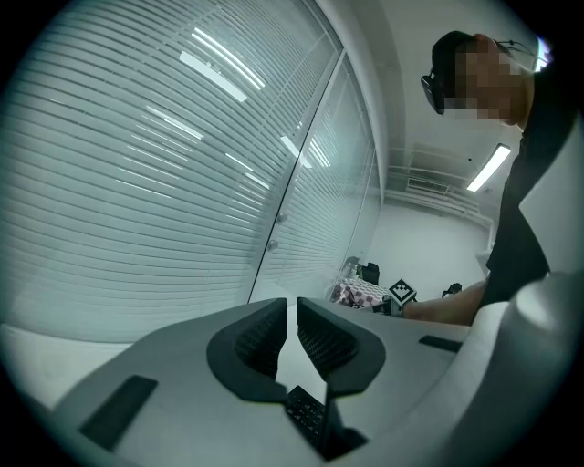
the spot at pixel (409, 241) observed depth: 3.17 metres.
deeper of the spot at pixel (254, 261) and the spot at pixel (320, 277): The spot at pixel (320, 277).
the spot at pixel (254, 261) ↔ the spot at pixel (287, 260) distance: 0.20 metres.
the spot at pixel (370, 163) depth (from camera): 1.48 metres.
greater camera distance (the spot at pixel (402, 190), the spot at pixel (371, 180)): The spot at pixel (402, 190).
